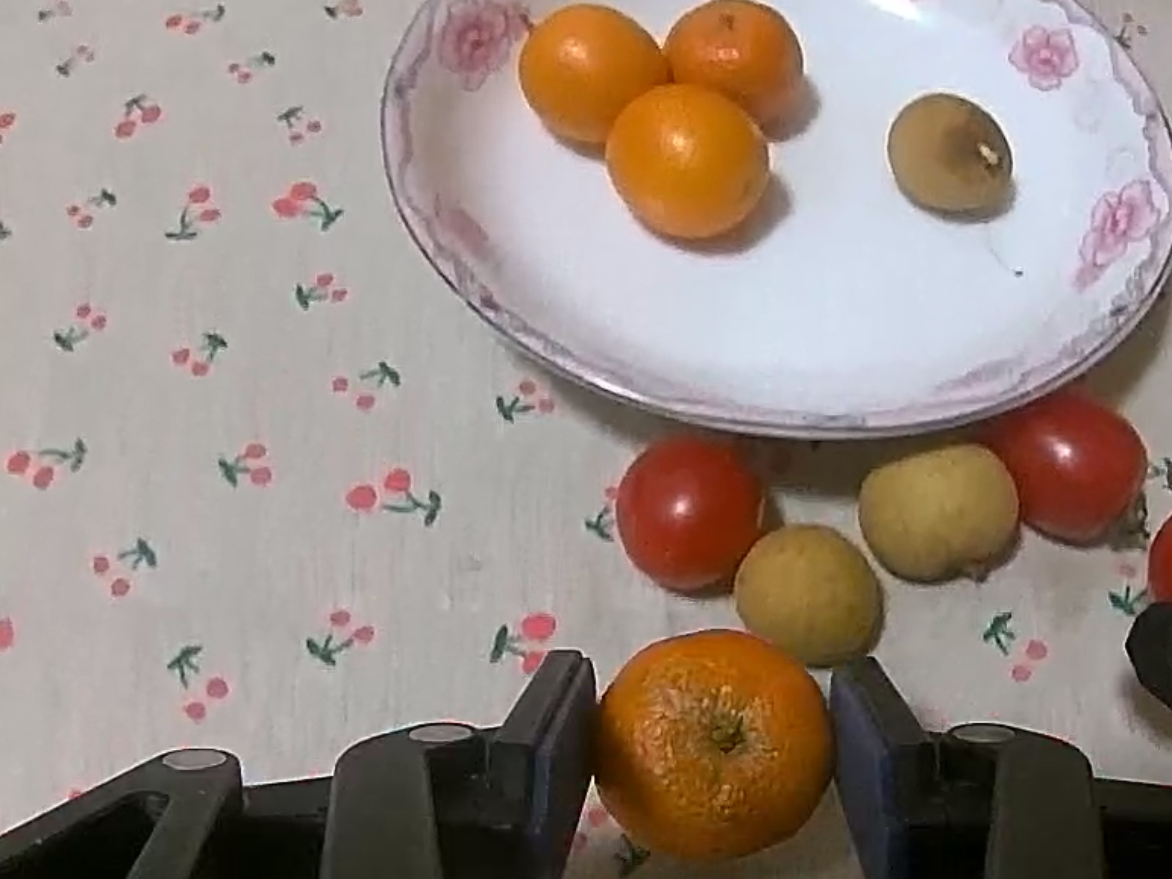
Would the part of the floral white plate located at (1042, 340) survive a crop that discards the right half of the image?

no

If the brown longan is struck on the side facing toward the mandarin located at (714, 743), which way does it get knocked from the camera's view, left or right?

right

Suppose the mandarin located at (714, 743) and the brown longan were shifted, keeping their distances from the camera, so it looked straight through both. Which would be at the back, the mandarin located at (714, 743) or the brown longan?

the brown longan

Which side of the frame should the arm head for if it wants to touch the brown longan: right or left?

right

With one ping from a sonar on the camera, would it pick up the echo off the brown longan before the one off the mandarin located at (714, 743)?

no

